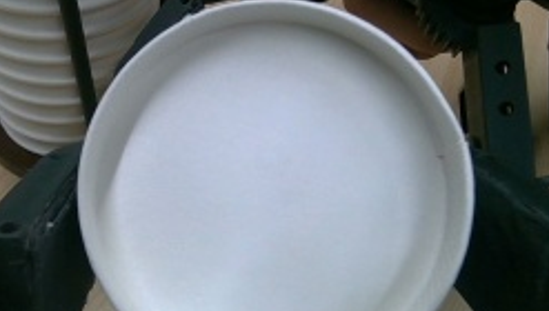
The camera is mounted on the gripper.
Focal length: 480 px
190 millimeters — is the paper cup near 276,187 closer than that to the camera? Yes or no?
Yes

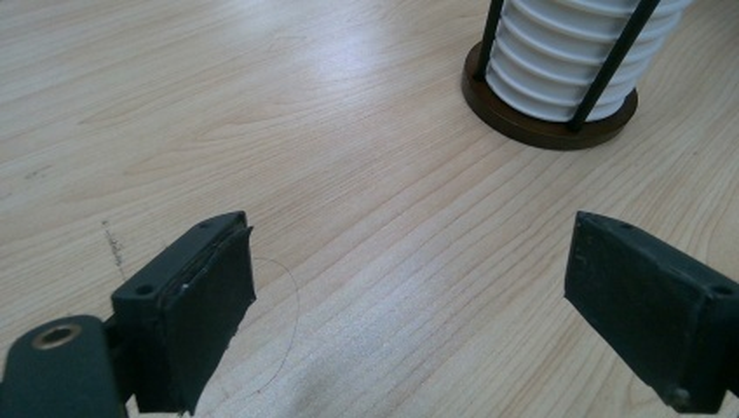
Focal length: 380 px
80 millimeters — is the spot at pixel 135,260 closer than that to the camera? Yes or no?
No

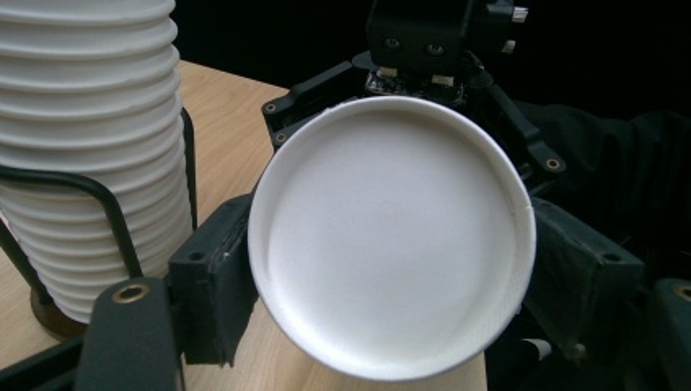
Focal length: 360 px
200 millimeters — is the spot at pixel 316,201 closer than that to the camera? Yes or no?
Yes

